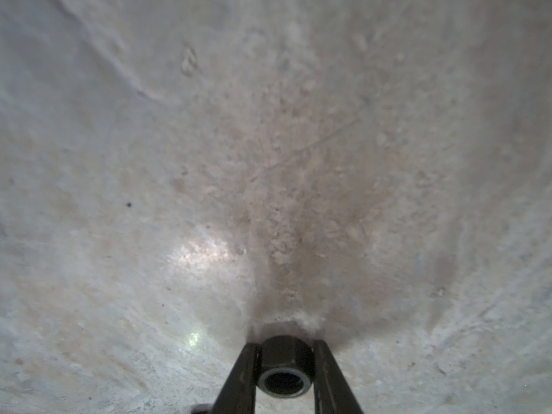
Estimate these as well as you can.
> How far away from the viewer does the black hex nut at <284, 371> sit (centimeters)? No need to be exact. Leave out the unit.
8
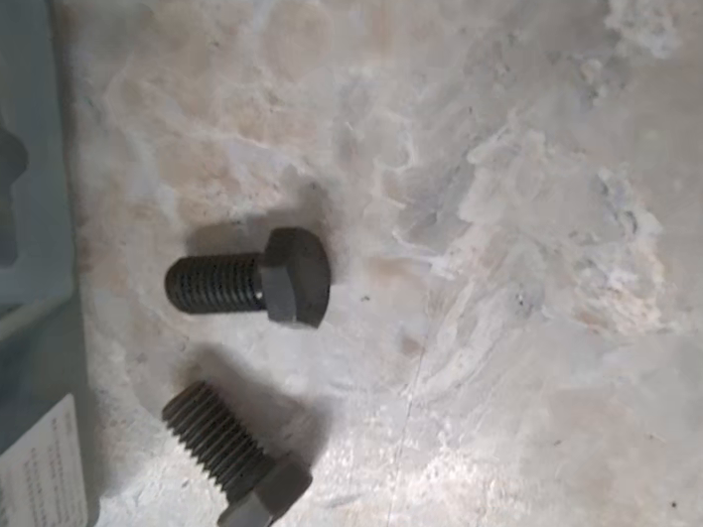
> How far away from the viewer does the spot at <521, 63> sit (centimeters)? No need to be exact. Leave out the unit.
13
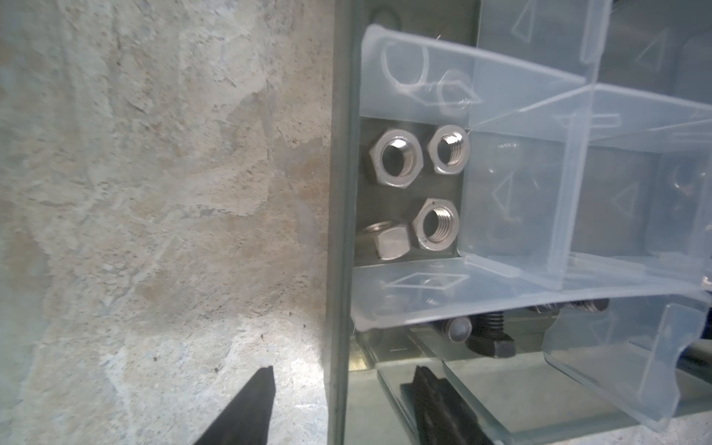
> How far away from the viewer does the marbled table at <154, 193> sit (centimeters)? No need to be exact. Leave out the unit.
11
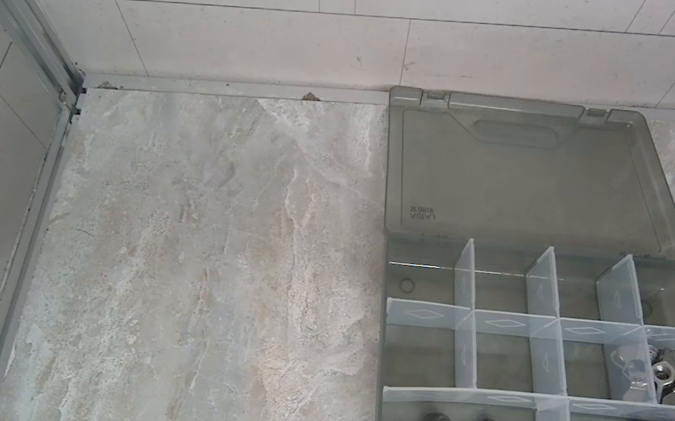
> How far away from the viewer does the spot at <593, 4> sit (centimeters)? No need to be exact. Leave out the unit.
47
